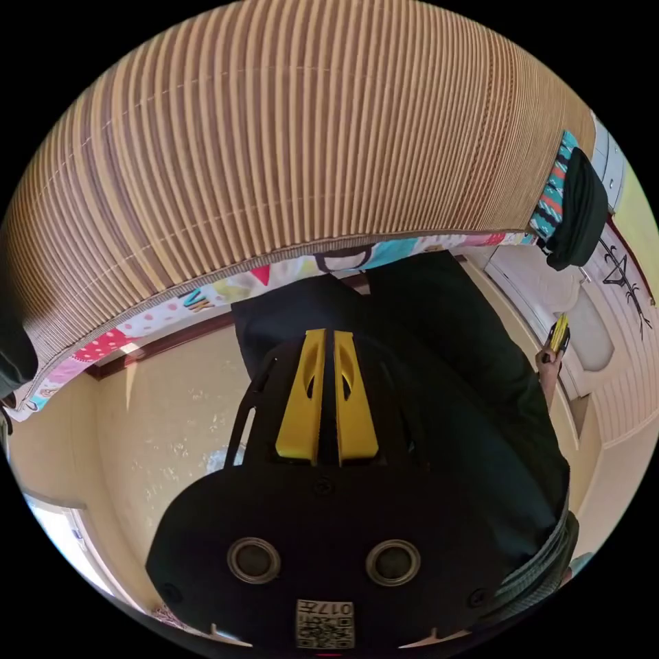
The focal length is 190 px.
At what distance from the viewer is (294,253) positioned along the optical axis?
221 mm

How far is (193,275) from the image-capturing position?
0.180 m

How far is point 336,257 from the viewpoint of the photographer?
25.4 centimetres

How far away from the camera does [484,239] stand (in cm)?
34.8

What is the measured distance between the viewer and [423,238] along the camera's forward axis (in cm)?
28.4

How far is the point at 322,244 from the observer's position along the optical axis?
0.737 feet

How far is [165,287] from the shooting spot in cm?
17.6

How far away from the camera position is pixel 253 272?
226 millimetres
